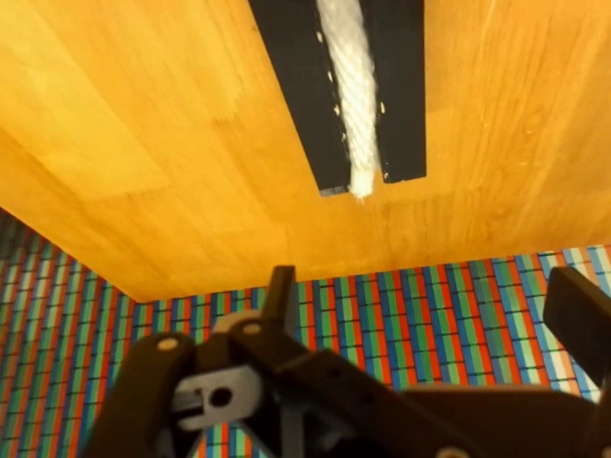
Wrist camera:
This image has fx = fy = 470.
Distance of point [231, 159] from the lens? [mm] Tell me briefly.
Around 359 mm.
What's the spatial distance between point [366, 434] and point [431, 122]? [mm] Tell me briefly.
Estimated: 290 mm.
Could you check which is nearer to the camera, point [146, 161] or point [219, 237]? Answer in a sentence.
Point [146, 161] sits closer.
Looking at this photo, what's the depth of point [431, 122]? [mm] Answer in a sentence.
It's about 330 mm away.
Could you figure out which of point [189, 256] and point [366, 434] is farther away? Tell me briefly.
Point [189, 256], by depth.
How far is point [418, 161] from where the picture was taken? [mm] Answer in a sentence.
Its depth is about 273 mm.
